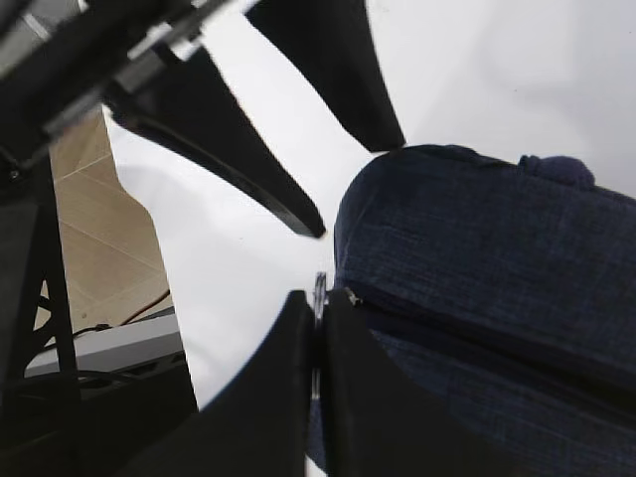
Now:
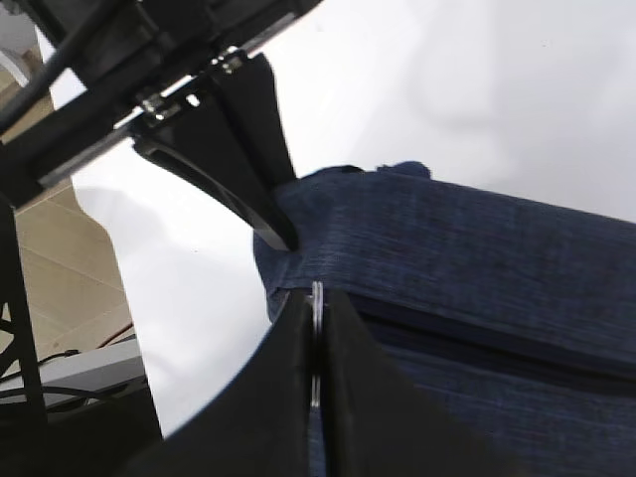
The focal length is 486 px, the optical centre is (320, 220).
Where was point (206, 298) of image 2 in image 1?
[250, 289]
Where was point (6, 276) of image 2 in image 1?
[45, 253]
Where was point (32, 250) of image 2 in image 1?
[64, 222]
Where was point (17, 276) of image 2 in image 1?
[56, 253]
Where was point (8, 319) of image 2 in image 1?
[46, 296]
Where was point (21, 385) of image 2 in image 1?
[55, 358]
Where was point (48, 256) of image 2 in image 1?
[79, 228]
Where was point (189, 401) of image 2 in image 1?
hidden
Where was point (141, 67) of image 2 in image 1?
moved
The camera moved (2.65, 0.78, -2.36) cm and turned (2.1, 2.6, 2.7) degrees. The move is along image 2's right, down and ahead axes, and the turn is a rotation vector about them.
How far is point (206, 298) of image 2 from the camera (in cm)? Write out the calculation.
In image 1: (250, 289)
Lens distortion: small
Without the rotation = (250, 289) rotated by (-2.1, -2.6, -2.7) degrees = (231, 312)
Shift in x = 231 - 206 = 25 px
Pixels from centre = 231 - 320 = -89 px
Depth = (focal length * move right - pixels from centre * move ahead) / shift = (486 * 2.65 - (-89) * (-2.36)) / 25 = (1287.9 - 210.04) / 25 = 1077.86 / 25 = 43.1 cm
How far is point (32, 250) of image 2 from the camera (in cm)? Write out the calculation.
In image 1: (64, 222)
Lens distortion: small
Without the rotation = (64, 222) rotated by (-2.1, -2.6, -2.7) degrees = (36, 253)
Shift in x = 36 - 32 = 4 px, too small to triangulate
Depth by eye: about 175.0 cm
